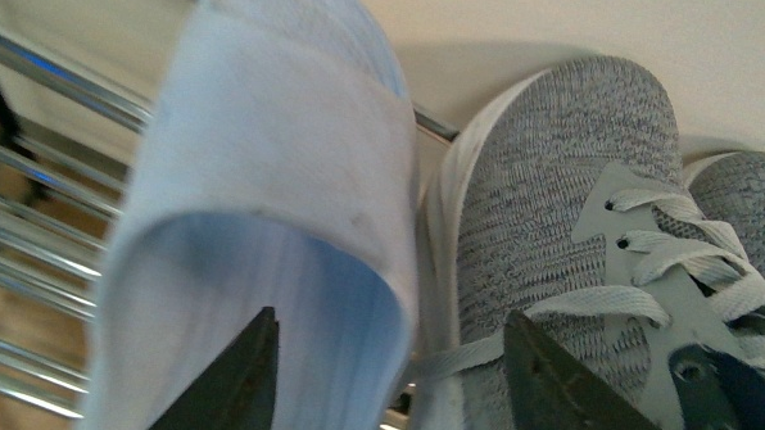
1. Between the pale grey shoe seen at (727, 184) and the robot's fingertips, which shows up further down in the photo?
the robot's fingertips
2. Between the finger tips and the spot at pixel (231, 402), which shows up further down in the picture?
the spot at pixel (231, 402)
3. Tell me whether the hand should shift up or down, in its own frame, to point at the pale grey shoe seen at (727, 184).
down
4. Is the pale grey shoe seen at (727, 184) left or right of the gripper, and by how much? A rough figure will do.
right by 155 millimeters
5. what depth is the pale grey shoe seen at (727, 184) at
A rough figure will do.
222 millimeters
